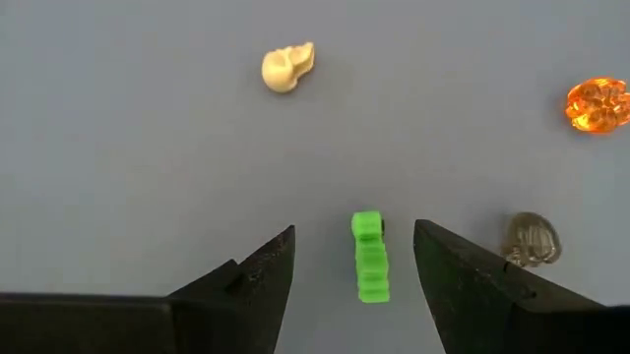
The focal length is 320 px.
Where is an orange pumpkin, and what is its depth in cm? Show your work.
Location: (598, 103)
Edges: (597, 78), (597, 133)
Size in pixels = 133 - 78 = 55 px
Physical size ≈ 2.3 cm
Depth = focal length * physical size / size in pixels = 320 * 2.3 / 55 = 13.4 cm
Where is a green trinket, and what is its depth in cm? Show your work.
Location: (369, 258)
Edges: (365, 210), (376, 302)
Size in pixels = sqrt((376 - 365)^2 + (302 - 210)^2) = 93 px
Physical size ≈ 3.4 cm
Depth = focal length * physical size / size in pixels = 320 * 3.4 / 93 = 11.7 cm
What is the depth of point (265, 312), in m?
0.07
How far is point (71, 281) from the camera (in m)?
0.13
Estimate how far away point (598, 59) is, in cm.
13.9
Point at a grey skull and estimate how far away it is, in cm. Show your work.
Location: (532, 239)
Edges: (531, 212), (531, 266)
Size in pixels = 266 - 212 = 54 px
Physical size ≈ 2.1 cm
Depth = focal length * physical size / size in pixels = 320 * 2.1 / 54 = 12.4 cm
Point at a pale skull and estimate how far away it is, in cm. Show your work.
Location: (285, 67)
Edges: (285, 48), (294, 88)
Size in pixels = sqrt((294 - 285)^2 + (88 - 48)^2) = 41 px
Physical size ≈ 1.6 cm
Depth = focal length * physical size / size in pixels = 320 * 1.6 / 41 = 12.5 cm
